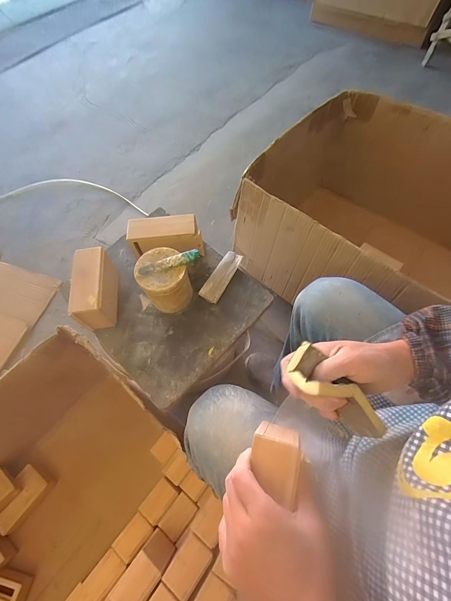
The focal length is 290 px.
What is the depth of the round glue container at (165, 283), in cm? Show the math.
Opposite edges: (164, 247), (164, 313)
Actual span ~ 11.4 cm
Span in pixels = 313 - 247 = 66 px
Distance = focal length * actual span / span in pixels = 290 * 11.4 / 66 = 50.1 cm
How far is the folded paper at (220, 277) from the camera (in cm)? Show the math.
Opposite edges: (237, 254), (205, 300)
Actual span ~ 10.7 cm
Span in pixels = sqrt((237 - 205)**2 + (300 - 254)**2) = 56 px
Distance = focal length * actual span / span in pixels = 290 * 10.7 / 56 = 55.4 cm
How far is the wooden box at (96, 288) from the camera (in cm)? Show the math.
Opposite edges: (97, 246), (93, 330)
Actual span ~ 14.7 cm
Span in pixels = sqrt((97 - 93)**2 + (330 - 246)**2) = 84 px
Distance = focal length * actual span / span in pixels = 290 * 14.7 / 84 = 50.8 cm
